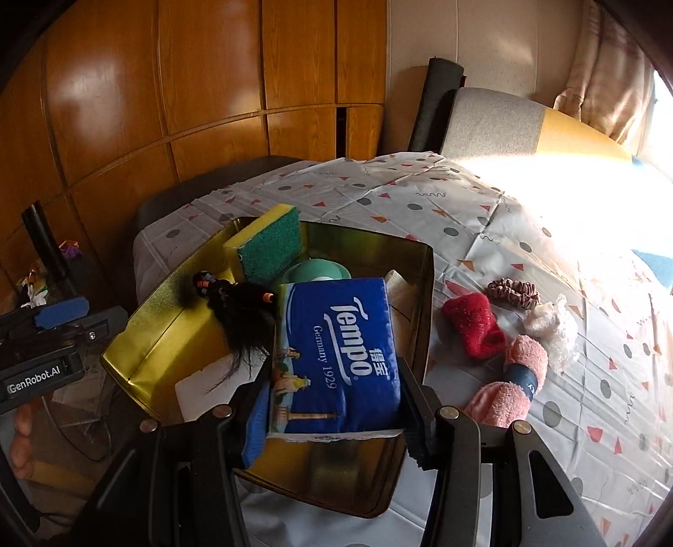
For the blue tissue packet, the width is 0.049 m.
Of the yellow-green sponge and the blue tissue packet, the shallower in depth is the blue tissue packet.
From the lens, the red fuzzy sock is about 0.244 m away.
